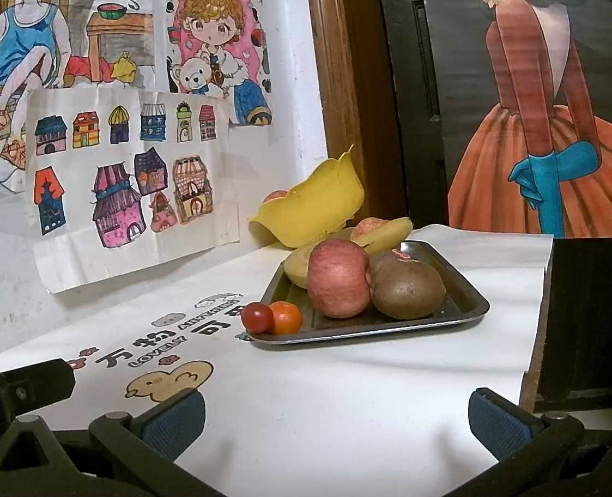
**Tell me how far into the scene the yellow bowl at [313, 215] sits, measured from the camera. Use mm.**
641 mm

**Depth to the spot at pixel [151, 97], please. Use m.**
0.559 m

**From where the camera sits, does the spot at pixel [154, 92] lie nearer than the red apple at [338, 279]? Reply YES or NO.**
NO

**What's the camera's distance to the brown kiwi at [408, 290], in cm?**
32.7 cm

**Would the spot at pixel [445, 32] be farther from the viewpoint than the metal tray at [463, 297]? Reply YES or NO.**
YES

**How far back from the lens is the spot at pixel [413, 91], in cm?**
94.2 cm

